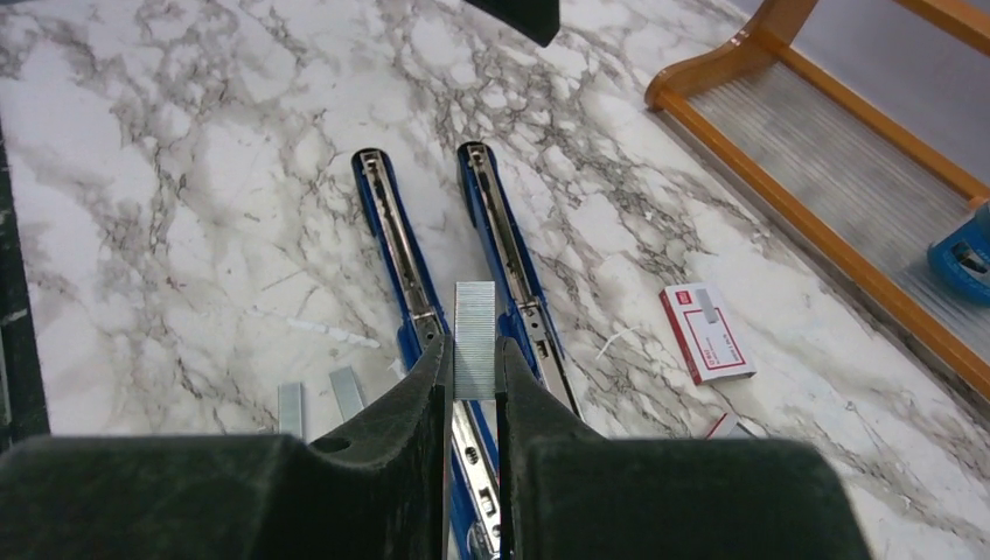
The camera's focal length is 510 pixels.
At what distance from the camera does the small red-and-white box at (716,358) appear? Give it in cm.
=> 31.8
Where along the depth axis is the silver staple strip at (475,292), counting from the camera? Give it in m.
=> 0.165
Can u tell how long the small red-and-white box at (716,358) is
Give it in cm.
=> 6.8
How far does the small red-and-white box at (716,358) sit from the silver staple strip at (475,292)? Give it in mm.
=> 216
